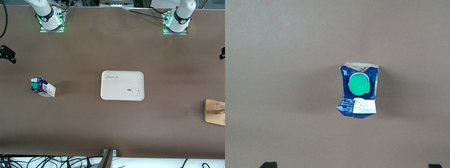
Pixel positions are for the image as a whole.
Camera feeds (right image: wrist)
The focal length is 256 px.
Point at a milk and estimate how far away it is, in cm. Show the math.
Position in the image: (357, 92)
Edges: (343, 89), (375, 91)
Size in the image = √((375 − 343)² + (91 − 89)²) = 32 px
Actual size ≈ 5.1 cm
Distance from the camera = focal length × actual size / size in the image = 256 × 5.1 / 32 = 40.8 cm
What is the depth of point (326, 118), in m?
0.589
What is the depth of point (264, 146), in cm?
59.7
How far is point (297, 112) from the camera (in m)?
0.589
